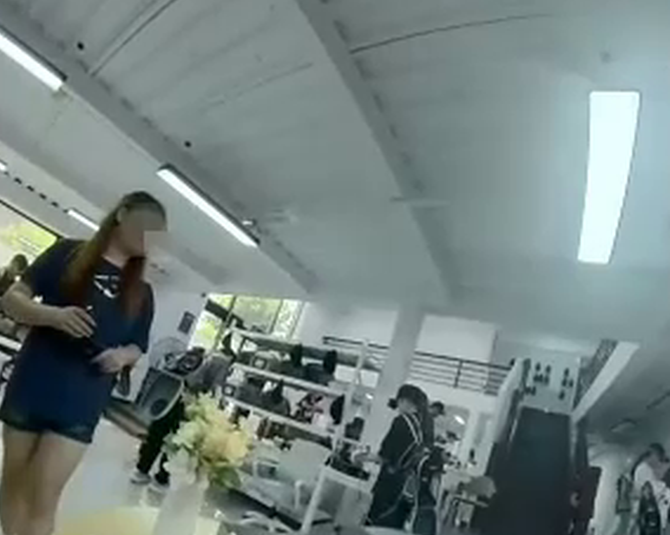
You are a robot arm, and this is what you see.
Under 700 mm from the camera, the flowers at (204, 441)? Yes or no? Yes.
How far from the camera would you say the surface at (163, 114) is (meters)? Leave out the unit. 2.742
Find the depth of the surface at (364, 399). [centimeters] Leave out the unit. 349.1
